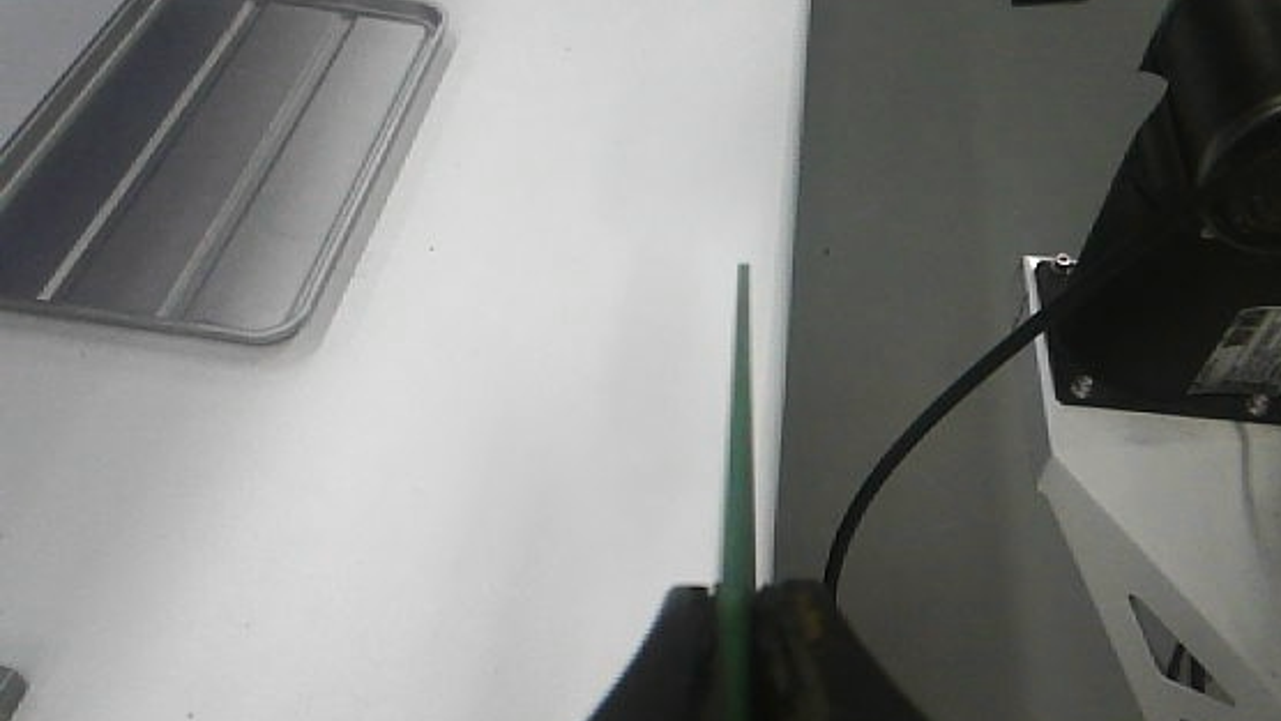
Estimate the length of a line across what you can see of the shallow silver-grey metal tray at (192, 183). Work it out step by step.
True size ≈ 14.8 cm
Edge pixels: (26, 122), (383, 181)
Size in the image = √((383 - 26)² + (181 - 122)²) = 362 px
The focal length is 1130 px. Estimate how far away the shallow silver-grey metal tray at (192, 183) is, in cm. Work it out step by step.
Depth = focal length × true size / size in the image = 1130 × 14.8 / 362 = 46.2 cm
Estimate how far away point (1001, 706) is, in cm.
117.5
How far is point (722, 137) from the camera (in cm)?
54.1
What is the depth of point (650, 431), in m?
0.421
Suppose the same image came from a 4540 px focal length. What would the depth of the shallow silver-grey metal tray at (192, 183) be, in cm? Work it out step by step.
Depth = focal length × true size / size in the image = 4540 × 14.8 / 362 = 185.6 cm
